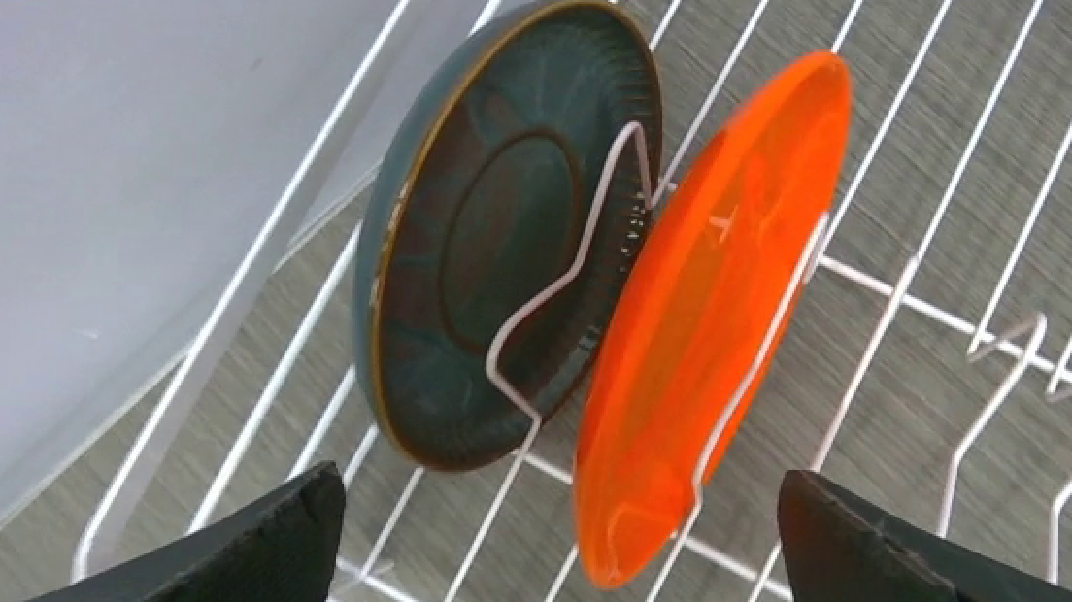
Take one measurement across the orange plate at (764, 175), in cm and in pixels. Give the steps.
Actual size ≈ 12.8 cm
Opposite edges: (582, 565), (815, 52)
Apparent size = sqrt((815 - 582)^2 + (565 - 52)^2) = 563 px
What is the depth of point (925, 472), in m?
0.278
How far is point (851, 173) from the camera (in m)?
0.294
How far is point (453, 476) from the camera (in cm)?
28.2
